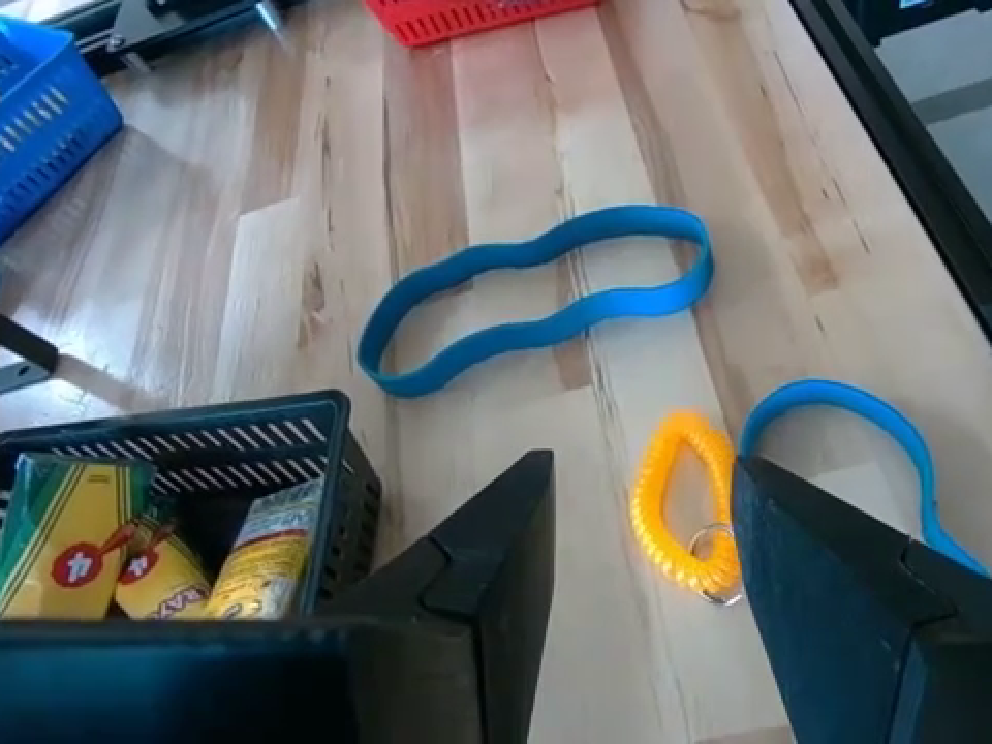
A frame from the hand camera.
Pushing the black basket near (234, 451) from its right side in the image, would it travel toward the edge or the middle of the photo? The edge
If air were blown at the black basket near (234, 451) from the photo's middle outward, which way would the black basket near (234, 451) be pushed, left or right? Left
